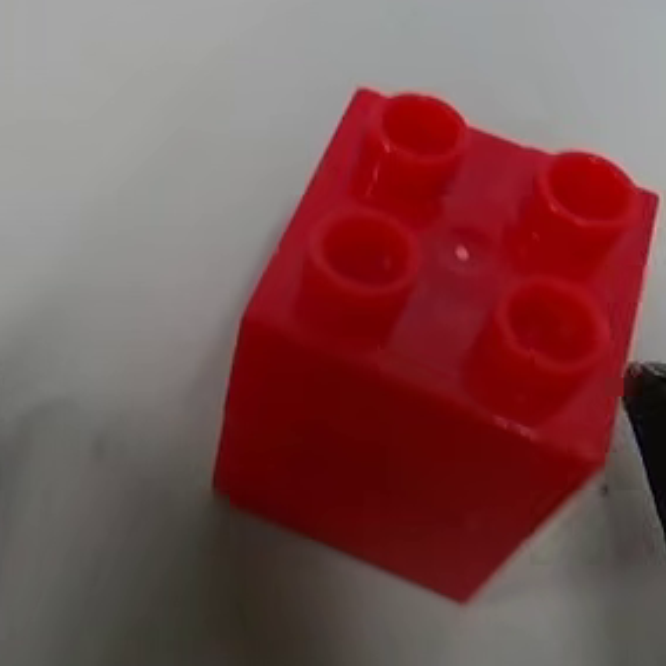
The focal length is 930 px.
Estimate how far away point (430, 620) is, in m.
0.097
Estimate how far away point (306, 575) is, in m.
0.099
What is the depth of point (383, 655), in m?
0.095
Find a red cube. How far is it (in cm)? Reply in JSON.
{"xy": [442, 315], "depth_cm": 8.0}
